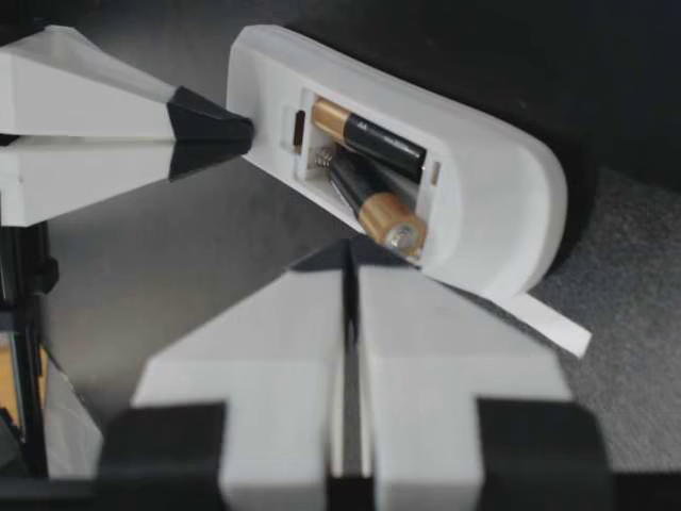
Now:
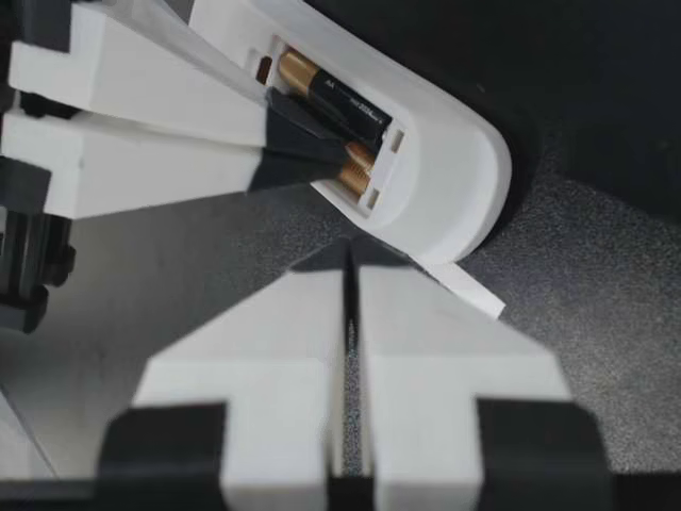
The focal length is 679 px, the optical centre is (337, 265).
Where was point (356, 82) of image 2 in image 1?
[386, 120]
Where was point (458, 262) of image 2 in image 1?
[529, 292]
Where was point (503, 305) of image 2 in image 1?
[589, 334]
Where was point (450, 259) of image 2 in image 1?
[518, 288]
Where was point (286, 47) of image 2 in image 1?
[316, 97]
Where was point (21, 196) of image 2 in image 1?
moved
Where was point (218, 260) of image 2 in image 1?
hidden
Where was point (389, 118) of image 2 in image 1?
[424, 150]
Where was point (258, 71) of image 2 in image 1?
[294, 127]
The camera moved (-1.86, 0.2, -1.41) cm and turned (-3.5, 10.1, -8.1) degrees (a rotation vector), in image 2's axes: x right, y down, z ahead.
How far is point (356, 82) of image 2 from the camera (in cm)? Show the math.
In image 1: (386, 120)
Lens distortion: small
Without the rotation = (386, 120) rotated by (3.5, -10.1, 8.1) degrees = (289, 76)
Shift in x = 289 - 356 = -67 px
Pixels from centre = 289 - 337 = -48 px
Depth = (focal length * move right - pixels from centre * move ahead) / shift = (679 * (-1.86) - (-48) * (-1.41)) / (-67) = (-1262.94 - 67.68) / (-67) = -1330.62 / (-67) = 19.9 cm
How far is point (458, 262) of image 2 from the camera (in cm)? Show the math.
In image 1: (529, 292)
Lens distortion: small
Without the rotation = (529, 292) rotated by (3.5, -10.1, 8.1) degrees = (402, 268)
Shift in x = 402 - 458 = -56 px
Pixels from centre = 402 - 337 = 65 px
Depth = (focal length * move right - pixels from centre * move ahead) / shift = (679 * (-1.86) - 65 * (-1.41)) / (-56) = (-1262.94 - (-91.65)) / (-56) = -1171.29 / (-56) = 20.9 cm
